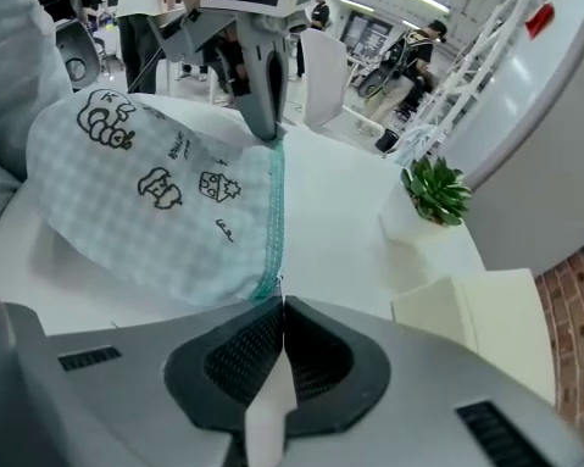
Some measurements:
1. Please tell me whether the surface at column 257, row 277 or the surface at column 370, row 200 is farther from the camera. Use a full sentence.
Comparing the surface at column 257, row 277 with the surface at column 370, row 200, the object at greater depth is the surface at column 370, row 200.
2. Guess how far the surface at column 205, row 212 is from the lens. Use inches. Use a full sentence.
The depth at the surface at column 205, row 212 is 4.0 inches.
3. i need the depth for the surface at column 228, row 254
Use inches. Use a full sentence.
The surface at column 228, row 254 lies at roughly 4.0 inches from the camera.
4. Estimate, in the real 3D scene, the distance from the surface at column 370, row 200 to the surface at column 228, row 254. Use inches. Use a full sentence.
Taking depth into account, the surface at column 370, row 200 and the surface at column 228, row 254 are 6.6 inches apart.
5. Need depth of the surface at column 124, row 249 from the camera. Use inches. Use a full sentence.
The distance from the camera to the surface at column 124, row 249 is 3.0 inches.
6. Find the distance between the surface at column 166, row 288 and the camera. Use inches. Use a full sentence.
The surface at column 166, row 288 has a depth from the camera of 3.4 inches.
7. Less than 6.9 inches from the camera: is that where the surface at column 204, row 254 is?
yes
